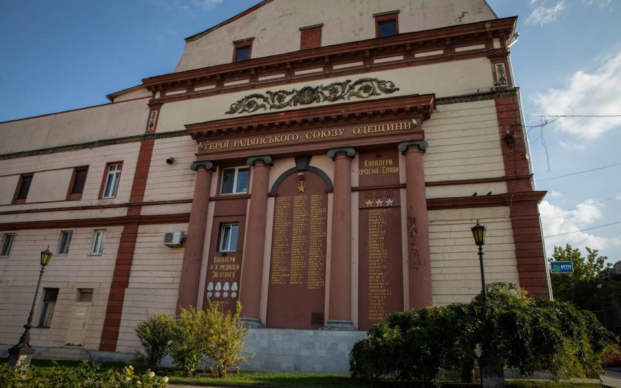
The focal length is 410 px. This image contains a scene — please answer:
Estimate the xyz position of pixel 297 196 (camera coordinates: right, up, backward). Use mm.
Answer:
(-566, -124, -17672)

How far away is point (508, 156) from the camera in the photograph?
52.2 feet

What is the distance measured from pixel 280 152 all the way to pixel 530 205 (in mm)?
10129

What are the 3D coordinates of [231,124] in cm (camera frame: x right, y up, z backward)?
(-362, 320, -1905)

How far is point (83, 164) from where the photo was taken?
22.8 meters

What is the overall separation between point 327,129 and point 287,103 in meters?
2.80

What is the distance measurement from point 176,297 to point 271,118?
28.9 feet

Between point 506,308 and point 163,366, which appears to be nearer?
point 506,308

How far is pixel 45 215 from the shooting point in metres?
22.2

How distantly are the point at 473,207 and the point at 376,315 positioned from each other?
538 centimetres

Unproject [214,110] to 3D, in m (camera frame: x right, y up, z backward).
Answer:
(-4.88, 4.22, -21.03)

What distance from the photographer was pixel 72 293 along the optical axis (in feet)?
63.7

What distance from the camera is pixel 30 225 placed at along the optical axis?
21938 mm

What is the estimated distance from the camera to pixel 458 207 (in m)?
15.6

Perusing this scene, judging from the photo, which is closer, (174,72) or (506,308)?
(506,308)

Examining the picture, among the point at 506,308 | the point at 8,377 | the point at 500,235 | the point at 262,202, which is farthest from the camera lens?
the point at 262,202

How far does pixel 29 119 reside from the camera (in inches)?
1016

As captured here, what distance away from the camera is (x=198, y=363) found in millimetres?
12273

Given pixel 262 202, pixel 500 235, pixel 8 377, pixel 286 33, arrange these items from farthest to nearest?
pixel 286 33, pixel 262 202, pixel 500 235, pixel 8 377

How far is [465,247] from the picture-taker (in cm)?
1502

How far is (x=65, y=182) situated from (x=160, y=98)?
275 inches

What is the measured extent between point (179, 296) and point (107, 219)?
6.37 metres

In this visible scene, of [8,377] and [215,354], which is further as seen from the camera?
[215,354]
